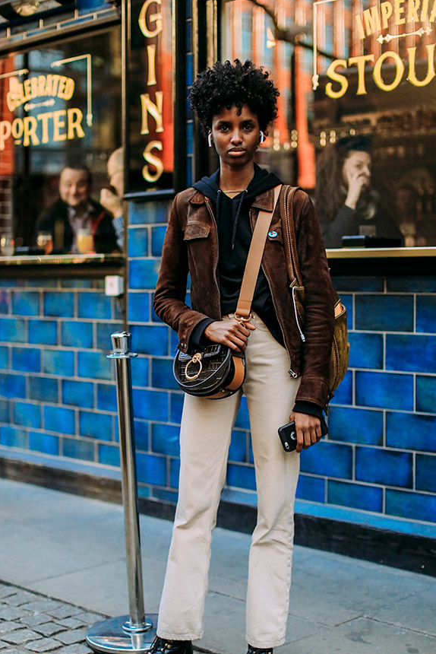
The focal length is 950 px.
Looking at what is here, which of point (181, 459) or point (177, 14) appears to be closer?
point (181, 459)

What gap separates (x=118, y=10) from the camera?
644 cm

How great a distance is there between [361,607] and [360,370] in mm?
1348

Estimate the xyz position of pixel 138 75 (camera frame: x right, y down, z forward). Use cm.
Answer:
(-51, -163, 621)

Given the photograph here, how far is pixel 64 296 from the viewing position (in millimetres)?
6979

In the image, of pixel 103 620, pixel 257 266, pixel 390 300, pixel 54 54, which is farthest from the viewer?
pixel 54 54

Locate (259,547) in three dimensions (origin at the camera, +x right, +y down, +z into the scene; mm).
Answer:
(152, 809, 3489)

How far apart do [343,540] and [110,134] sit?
3388 mm

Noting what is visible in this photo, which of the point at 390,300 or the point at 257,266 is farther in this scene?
the point at 390,300

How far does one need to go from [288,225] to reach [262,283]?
0.75 feet

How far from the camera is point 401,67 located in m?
5.25

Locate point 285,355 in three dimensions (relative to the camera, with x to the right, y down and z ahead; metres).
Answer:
(0.25, 0.10, 3.49)

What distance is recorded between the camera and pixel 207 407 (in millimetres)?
3507

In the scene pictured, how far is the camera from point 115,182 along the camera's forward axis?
6835 millimetres

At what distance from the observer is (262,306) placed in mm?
3461

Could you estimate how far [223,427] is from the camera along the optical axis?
11.5 feet

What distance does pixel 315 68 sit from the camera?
18.7ft

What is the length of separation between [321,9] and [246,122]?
2373mm

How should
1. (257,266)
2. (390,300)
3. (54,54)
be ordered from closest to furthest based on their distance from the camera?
1. (257,266)
2. (390,300)
3. (54,54)

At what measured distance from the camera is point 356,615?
4309 millimetres

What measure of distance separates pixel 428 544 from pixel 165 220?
2.60 meters

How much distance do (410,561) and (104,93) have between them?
396cm

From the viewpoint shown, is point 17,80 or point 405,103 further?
point 17,80
